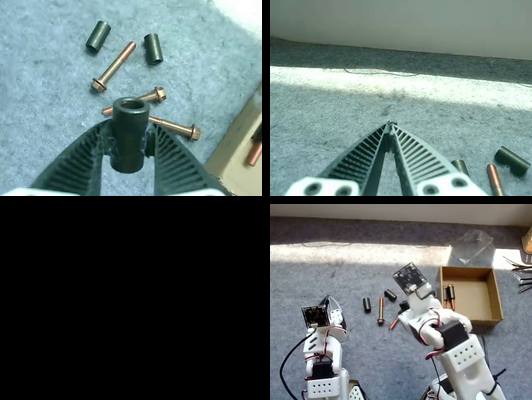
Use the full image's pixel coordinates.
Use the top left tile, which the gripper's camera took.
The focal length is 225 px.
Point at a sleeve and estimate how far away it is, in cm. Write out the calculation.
Position in the image: (130, 114)
Edges: (126, 173), (132, 97)
Apparent span = sqrt((132 - 126)**2 + (173 - 97)**2) = 76 px
Actual span ~ 3.9 cm
Depth = focal length * actual span / apparent span = 225 * 3.9 / 76 = 11.5 cm
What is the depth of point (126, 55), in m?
0.273
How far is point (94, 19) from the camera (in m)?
0.286
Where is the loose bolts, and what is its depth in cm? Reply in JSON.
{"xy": [173, 127], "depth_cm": 25.8}
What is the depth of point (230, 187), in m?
0.256
